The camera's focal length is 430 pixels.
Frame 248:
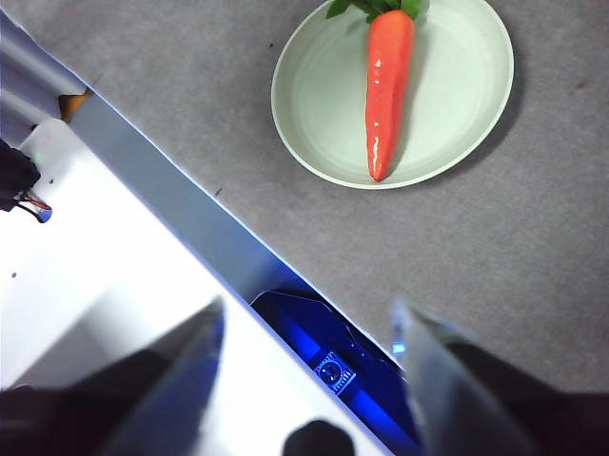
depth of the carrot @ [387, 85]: 34.6 cm.
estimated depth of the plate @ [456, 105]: 35.2 cm.
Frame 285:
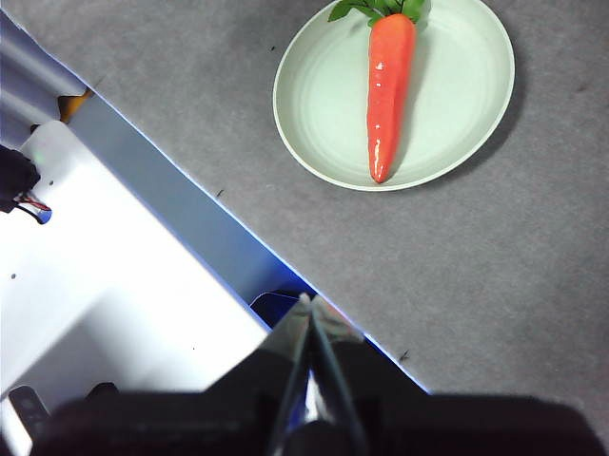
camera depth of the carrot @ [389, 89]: 34.8 cm.
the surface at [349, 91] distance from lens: 39.1 cm.
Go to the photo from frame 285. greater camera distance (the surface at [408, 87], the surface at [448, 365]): The surface at [408, 87].
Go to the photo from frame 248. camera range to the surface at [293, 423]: 32.4 cm.
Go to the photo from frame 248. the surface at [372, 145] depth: 34.5 cm.
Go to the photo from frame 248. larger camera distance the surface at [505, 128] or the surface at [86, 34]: The surface at [86, 34].
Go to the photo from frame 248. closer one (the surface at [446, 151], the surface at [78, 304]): The surface at [446, 151].
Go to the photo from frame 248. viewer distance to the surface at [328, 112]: 38.9 cm.
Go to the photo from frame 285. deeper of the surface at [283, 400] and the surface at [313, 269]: The surface at [313, 269].
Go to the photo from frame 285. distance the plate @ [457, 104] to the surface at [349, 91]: 9.5 cm.
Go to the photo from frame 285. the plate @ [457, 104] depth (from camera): 35.6 cm.
